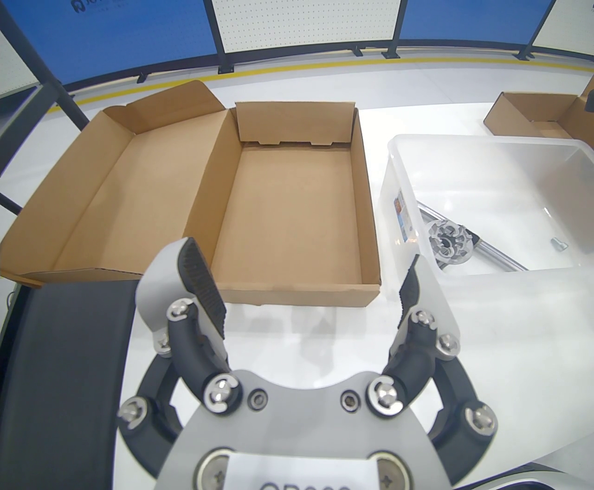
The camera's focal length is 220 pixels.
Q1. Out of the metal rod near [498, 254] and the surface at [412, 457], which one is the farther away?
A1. The metal rod near [498, 254].

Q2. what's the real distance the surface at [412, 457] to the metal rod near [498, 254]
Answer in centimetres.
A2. 33 centimetres.

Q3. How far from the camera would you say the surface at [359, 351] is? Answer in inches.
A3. 10 inches.

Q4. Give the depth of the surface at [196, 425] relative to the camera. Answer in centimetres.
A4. 6 centimetres.

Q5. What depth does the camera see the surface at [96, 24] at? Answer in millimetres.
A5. 1069 millimetres.

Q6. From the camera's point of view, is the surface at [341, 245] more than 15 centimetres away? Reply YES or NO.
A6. YES.

